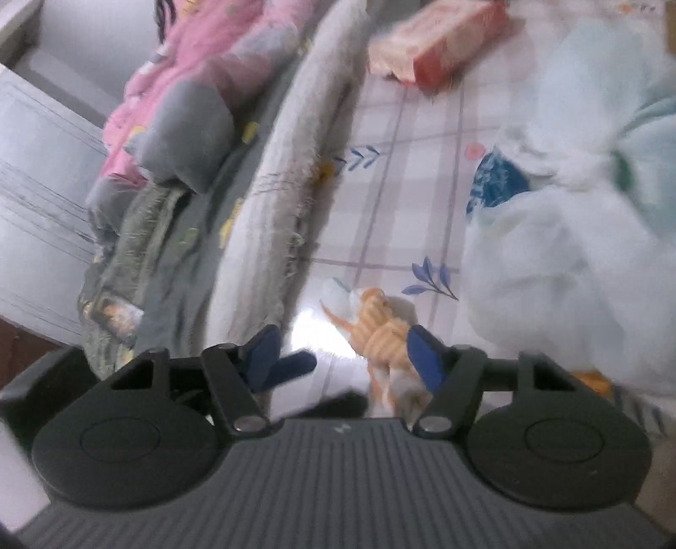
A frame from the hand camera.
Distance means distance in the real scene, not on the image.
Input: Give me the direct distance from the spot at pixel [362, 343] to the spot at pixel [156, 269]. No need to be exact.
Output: around 0.46 meters
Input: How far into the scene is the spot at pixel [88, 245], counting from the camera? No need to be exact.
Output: around 1.86 meters
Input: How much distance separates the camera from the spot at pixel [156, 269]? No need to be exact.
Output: around 0.50 meters
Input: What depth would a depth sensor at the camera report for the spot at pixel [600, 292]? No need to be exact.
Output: around 0.11 meters
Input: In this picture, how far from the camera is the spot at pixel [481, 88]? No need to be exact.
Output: around 0.28 meters
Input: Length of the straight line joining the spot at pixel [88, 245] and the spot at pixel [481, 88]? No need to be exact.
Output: around 2.66 meters
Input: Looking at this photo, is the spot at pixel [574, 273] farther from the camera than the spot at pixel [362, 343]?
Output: no
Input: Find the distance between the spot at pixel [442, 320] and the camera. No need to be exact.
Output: around 0.23 meters
